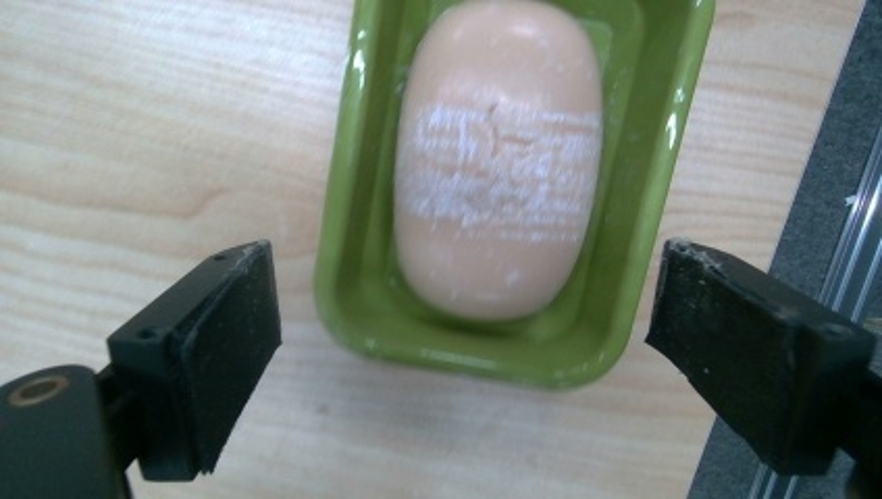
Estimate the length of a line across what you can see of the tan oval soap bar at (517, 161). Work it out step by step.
Physical size: about 5.4 cm
Opposite edges: (396, 161), (598, 161)
Size in pixels = 598 - 396 = 202 px
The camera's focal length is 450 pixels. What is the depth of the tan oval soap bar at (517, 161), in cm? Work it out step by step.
Distance = focal length * physical size / size in pixels = 450 * 5.4 / 202 = 12.0 cm
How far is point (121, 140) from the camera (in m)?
0.152
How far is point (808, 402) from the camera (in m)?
0.063
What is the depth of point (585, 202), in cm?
12.2
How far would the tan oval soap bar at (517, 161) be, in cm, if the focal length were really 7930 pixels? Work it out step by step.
Distance = focal length * physical size / size in pixels = 7930 * 5.4 / 202 = 212.0 cm
